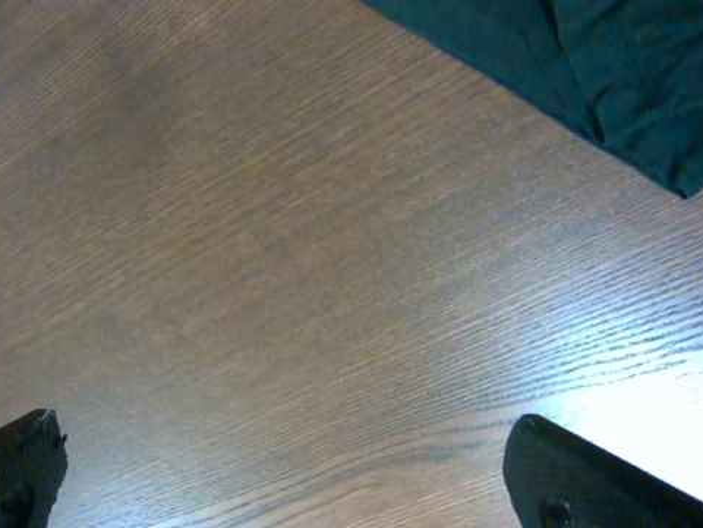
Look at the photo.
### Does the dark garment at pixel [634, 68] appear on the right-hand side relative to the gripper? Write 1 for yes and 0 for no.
1

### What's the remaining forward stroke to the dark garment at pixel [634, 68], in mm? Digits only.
171

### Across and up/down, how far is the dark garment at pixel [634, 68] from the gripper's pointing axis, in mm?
right by 165, then up by 62

